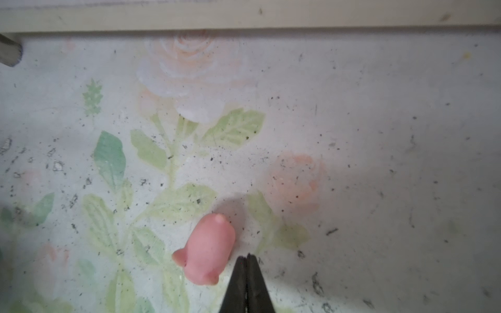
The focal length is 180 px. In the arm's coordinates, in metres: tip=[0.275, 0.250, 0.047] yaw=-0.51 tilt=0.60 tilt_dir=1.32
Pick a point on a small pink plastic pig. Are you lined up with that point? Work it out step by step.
Small pink plastic pig: at (204, 254)
Where the gripper would land if lowered straight down: (252, 242)
Offset right in the picture ≈ -0.029 m
Offset up in the picture ≈ -0.001 m
Picture right, in the arm's axes = (cos(yaw), sin(yaw)) = (cos(-0.51), sin(-0.51)) = (0.873, -0.488)
Picture up, in the arm's axes = (-sin(yaw), cos(yaw)) = (0.488, 0.873)
Move = offset right × picture right + offset up × picture up = -0.029 × (0.873, -0.488) + (-0.001) × (0.488, 0.873) = (-0.026, 0.013) m
Target = tip + move = (0.275, 0.250) + (-0.026, 0.013) = (0.249, 0.263) m
Length of the move = √((-0.026)² + 0.013²) = 0.029 m
Lined up (within 0.02 m)? 0.029 ≥ 0.02, so no
